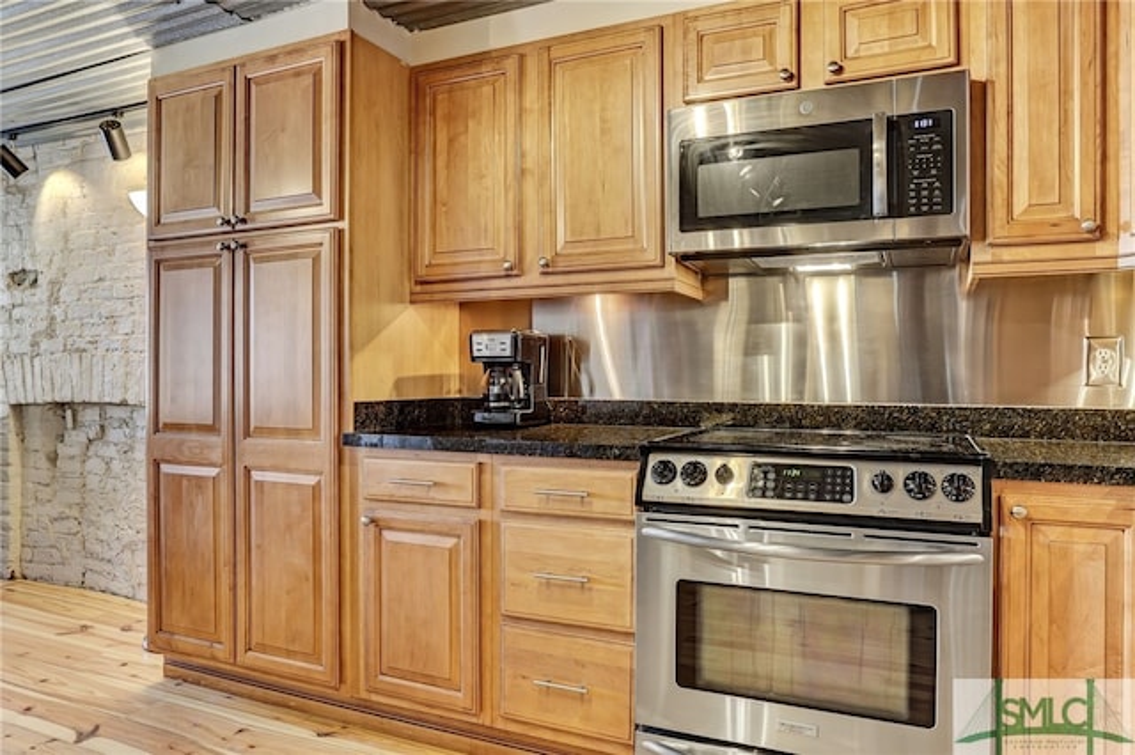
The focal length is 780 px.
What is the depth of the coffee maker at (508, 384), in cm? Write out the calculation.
Endpoints: (508, 330), (508, 426)
True size ~ 34.2 cm
Size in pixels = 426 - 330 = 96 px
Distance from the camera = focal length * true size / size in pixels = 780 * 34.2 / 96 = 277.9 cm
